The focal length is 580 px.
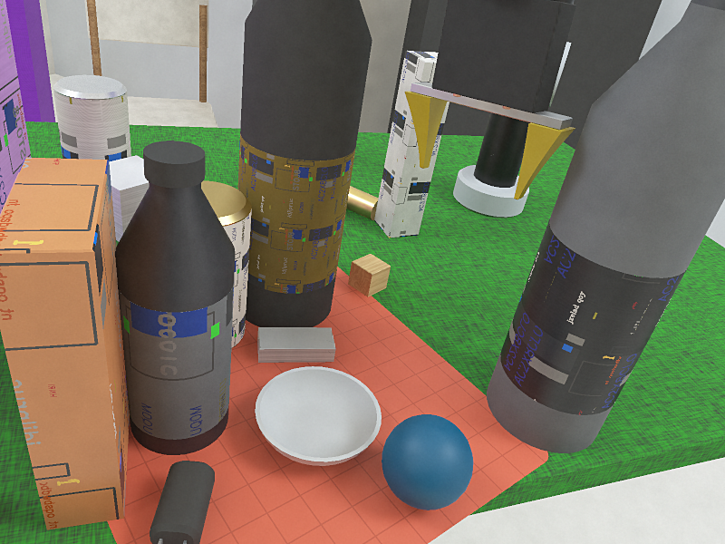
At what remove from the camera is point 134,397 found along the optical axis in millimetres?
354

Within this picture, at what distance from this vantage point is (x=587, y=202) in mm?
340

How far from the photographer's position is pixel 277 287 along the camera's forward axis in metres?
0.47

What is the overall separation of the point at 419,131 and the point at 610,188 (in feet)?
0.42

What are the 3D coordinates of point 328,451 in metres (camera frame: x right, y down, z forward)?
(-0.023, 0.120, 0.389)

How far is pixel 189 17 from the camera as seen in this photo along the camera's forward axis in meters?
2.16

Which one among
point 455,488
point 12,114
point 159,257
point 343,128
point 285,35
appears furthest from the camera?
point 12,114

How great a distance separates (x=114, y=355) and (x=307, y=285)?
0.19m

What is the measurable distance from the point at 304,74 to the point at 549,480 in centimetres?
32.4

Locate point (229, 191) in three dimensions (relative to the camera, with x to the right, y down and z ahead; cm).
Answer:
(-9.7, -5.8, 42.3)

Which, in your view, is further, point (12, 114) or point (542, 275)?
point (12, 114)

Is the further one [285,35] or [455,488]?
[285,35]

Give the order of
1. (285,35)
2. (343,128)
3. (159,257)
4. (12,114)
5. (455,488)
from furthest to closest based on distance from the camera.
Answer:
(12,114) → (343,128) → (285,35) → (455,488) → (159,257)

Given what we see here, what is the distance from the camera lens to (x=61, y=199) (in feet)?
0.87

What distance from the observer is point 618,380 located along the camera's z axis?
1.285 ft

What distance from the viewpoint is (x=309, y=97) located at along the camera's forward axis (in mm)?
385

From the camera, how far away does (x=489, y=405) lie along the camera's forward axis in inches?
17.78

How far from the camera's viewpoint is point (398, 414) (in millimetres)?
432

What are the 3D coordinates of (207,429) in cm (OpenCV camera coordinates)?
(-9.9, 10.1, 37.3)

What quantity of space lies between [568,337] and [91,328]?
10.99 inches

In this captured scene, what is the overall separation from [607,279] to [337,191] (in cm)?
20.0

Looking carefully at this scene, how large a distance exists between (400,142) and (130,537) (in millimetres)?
436

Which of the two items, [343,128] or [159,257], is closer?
[159,257]
